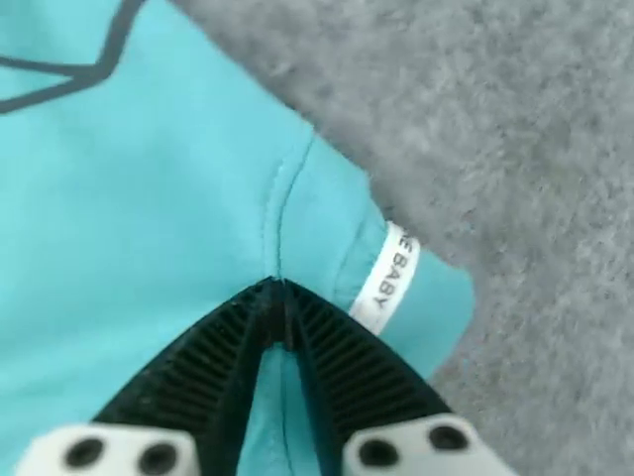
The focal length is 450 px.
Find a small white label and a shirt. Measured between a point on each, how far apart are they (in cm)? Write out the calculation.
Small white label: pixel (386, 279), depth ≈ 12.5 cm
Shirt: pixel (149, 198), depth ≈ 11.3 cm
Difference across the image ≈ 6.5 cm
Depth difference = 12.5 − 11.3 = 1.2 cm
Straight-line distance = √(difference across the image² + depth difference²) = √(6.5² + 1.2²) = 6.6 cm
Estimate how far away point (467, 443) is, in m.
0.077
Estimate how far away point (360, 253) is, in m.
0.124
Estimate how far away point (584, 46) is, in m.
0.135
